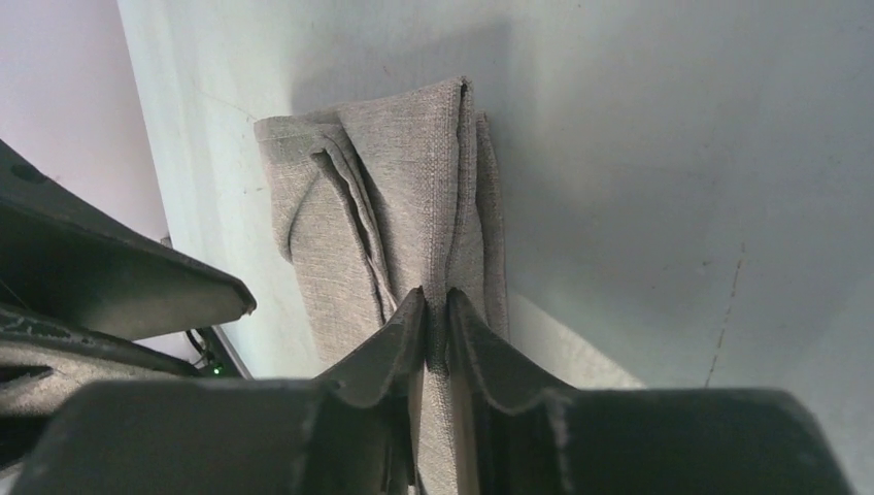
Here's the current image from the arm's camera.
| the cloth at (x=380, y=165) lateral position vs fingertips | Left by 1.9 centimetres. |
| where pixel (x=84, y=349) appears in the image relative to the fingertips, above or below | Below. |
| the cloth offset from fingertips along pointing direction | 4.0 centimetres. |
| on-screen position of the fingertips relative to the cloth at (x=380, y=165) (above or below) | Below. |
